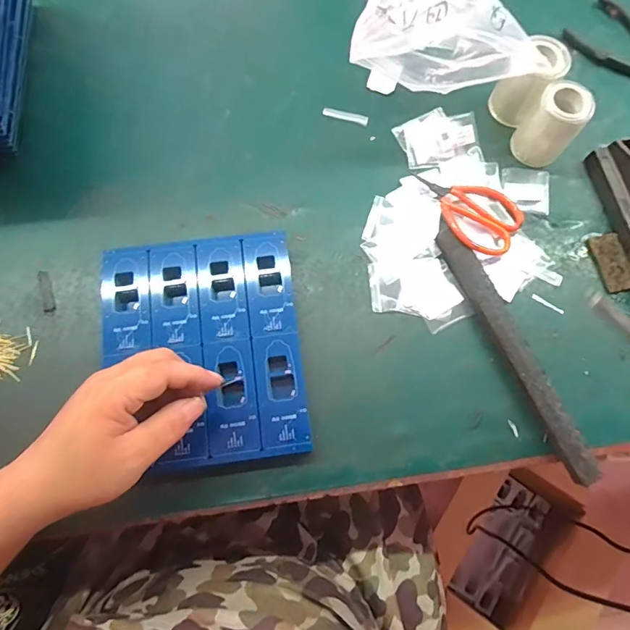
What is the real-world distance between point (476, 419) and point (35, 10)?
0.62m

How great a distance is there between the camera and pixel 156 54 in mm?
474

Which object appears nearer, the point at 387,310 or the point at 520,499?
the point at 387,310

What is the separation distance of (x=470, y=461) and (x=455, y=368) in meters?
0.08

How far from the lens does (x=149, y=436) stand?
0.941 ft

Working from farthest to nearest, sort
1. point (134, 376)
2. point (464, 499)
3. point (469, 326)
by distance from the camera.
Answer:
point (464, 499)
point (469, 326)
point (134, 376)

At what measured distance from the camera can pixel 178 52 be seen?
1.567 feet

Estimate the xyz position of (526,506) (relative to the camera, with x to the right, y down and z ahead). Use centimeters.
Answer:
(47.9, 43.5, 102.4)

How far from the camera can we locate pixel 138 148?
1.447ft

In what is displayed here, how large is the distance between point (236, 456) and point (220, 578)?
0.13 meters

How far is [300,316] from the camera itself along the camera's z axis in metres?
0.40

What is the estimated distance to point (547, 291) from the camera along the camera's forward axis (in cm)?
41.7

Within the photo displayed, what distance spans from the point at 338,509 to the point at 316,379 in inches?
7.62

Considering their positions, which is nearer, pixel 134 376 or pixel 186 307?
pixel 134 376

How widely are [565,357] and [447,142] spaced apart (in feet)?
0.76

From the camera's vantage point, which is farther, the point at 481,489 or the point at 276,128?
the point at 481,489

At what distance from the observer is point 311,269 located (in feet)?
1.37

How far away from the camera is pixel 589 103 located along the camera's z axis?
0.40 m

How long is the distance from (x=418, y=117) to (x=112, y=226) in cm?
32.2

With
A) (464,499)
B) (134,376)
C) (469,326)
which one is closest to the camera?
(134,376)

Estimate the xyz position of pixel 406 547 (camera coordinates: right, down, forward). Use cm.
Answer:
(10.2, 25.9, 50.1)

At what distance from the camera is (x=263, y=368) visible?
37.5 centimetres

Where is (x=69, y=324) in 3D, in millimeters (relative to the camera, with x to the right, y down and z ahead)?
(-218, 9, 402)
